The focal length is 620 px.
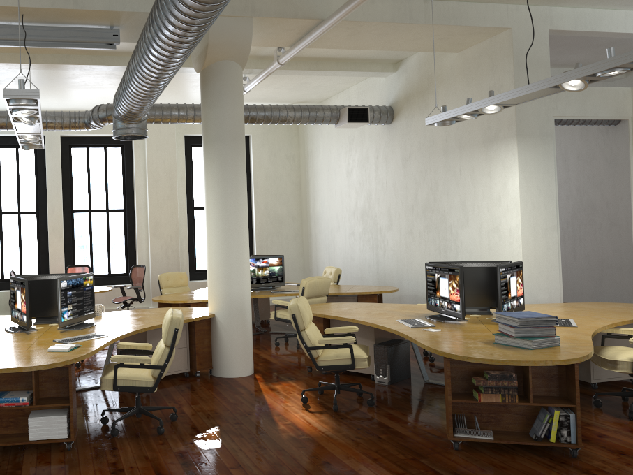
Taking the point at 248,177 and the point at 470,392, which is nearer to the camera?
the point at 470,392

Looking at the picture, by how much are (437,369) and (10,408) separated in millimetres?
4961

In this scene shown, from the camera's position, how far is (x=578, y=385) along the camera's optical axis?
484 cm

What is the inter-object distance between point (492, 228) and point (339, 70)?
3.59 metres

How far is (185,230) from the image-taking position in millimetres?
13609

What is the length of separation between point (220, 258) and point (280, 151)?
7.70 meters

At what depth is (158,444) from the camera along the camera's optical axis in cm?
485

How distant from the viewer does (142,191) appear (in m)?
13.2

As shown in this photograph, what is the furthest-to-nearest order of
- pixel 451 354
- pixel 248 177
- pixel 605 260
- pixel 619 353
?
pixel 248 177 → pixel 605 260 → pixel 619 353 → pixel 451 354

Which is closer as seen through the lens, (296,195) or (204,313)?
(204,313)

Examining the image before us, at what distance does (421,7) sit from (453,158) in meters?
2.46

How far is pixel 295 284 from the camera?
35.9ft

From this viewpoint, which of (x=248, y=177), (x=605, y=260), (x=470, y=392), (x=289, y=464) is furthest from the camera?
(x=248, y=177)

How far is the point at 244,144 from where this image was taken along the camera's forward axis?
7385 millimetres

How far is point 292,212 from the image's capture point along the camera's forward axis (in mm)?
14657

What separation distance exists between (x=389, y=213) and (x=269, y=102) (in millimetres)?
3808

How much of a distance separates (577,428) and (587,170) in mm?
9828

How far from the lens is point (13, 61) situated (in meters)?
8.32

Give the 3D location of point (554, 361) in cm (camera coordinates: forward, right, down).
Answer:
(462, 157, 83)

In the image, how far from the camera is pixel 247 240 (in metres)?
7.37

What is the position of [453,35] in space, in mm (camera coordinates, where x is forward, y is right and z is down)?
(8535, 1730, -2618)

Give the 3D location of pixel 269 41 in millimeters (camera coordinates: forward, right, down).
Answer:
(8002, -609, -2528)

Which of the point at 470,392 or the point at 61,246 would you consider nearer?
the point at 470,392
